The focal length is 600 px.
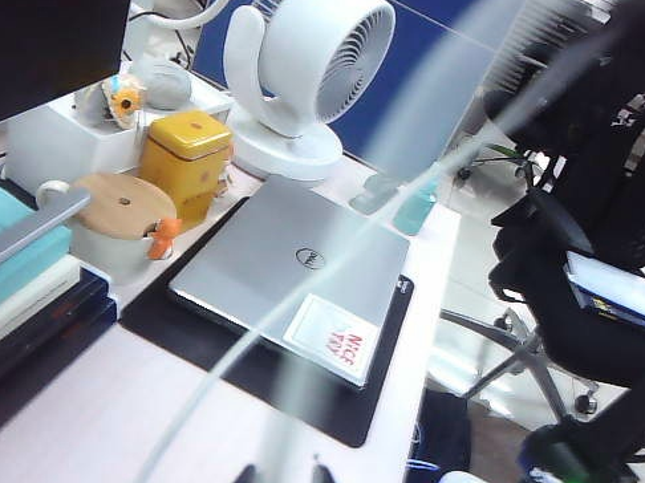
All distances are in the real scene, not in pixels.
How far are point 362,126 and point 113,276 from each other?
90.31 inches

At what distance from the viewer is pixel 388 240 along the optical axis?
2.813ft

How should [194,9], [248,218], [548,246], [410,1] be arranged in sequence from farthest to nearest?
1. [194,9]
2. [410,1]
3. [548,246]
4. [248,218]

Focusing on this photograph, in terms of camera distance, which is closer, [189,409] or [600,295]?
[189,409]

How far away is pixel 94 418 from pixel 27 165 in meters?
0.317

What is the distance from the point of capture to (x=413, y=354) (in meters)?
0.712

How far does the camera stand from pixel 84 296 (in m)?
0.542

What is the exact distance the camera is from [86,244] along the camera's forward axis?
1.942 feet

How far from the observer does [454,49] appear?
2569mm

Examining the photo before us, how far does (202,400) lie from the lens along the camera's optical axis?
559 millimetres

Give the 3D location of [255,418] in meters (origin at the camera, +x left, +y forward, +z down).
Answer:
(0.062, 0.563, 0.165)

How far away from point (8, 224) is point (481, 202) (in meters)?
2.786

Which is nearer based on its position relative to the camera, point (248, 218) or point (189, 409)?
point (189, 409)

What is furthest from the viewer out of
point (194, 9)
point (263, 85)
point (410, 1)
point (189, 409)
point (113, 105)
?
point (194, 9)

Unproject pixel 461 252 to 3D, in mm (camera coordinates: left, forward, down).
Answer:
(-592, 2547, 48)

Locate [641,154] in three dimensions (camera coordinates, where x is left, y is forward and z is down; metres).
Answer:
(-0.948, 1.763, -0.258)

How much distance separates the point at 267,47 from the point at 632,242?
1.441m

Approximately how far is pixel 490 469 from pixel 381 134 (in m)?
1.638

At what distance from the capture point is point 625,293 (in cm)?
161.1

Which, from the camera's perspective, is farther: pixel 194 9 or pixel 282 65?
pixel 194 9

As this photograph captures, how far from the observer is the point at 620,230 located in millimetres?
1801

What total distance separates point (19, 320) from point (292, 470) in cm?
25.6

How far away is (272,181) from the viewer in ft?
2.850
